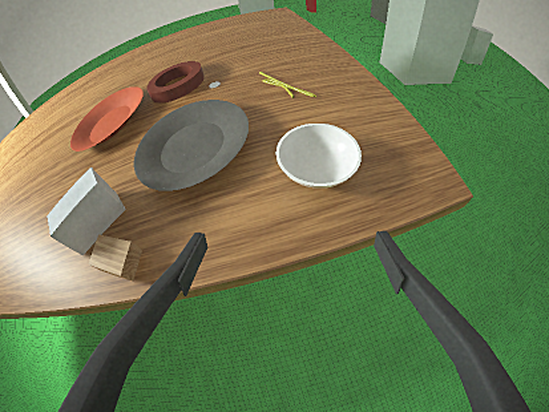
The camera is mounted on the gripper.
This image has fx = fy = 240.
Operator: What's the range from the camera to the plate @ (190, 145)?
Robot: 29.5 centimeters
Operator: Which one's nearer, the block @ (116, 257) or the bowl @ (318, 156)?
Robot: the block
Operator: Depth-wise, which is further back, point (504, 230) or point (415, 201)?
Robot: point (504, 230)
